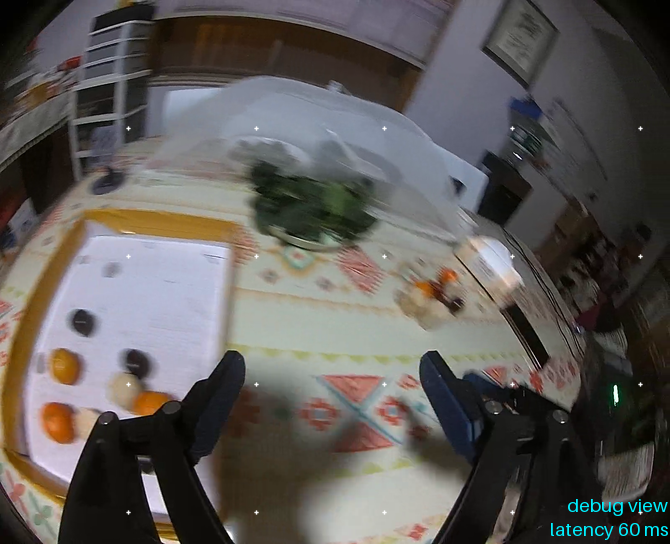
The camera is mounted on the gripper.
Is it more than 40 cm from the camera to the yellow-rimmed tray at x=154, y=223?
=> Nope
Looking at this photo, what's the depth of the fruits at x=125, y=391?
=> 13.3 cm
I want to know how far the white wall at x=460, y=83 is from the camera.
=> 101.5 cm
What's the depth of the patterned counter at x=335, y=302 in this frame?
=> 31.1 cm
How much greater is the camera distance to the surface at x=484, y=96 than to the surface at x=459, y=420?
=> 98.4 cm
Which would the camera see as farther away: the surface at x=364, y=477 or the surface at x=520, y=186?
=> The surface at x=520, y=186
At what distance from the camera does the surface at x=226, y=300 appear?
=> 25.8 cm
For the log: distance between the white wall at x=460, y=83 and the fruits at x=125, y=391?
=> 176.5 cm
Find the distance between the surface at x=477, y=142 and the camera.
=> 131.9 cm
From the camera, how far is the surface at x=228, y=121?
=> 38.9 cm
